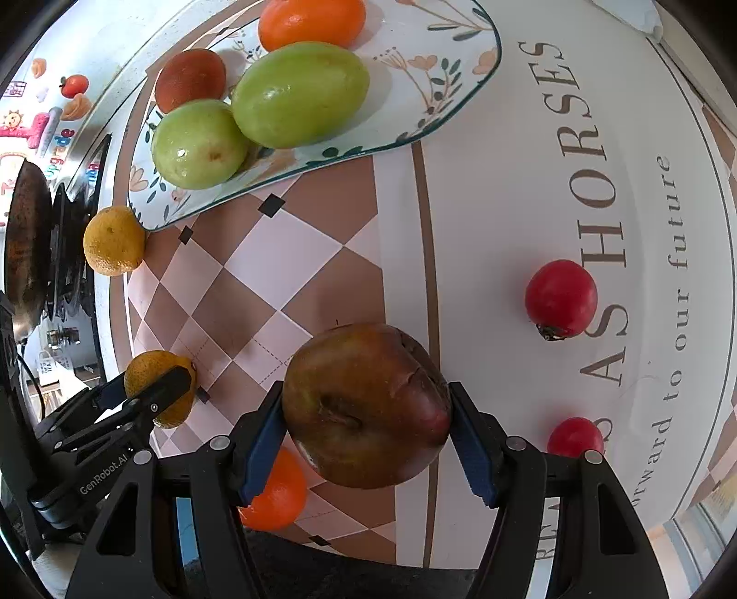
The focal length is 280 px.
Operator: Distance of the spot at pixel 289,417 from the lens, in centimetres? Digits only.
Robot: 9.1
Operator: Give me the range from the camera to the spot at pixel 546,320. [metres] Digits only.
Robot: 0.095
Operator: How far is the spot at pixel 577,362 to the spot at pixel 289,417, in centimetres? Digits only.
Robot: 13.0
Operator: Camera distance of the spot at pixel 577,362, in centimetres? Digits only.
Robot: 10.8
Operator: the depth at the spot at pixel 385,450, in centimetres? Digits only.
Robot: 8.3
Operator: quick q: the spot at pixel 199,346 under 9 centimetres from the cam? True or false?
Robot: False.
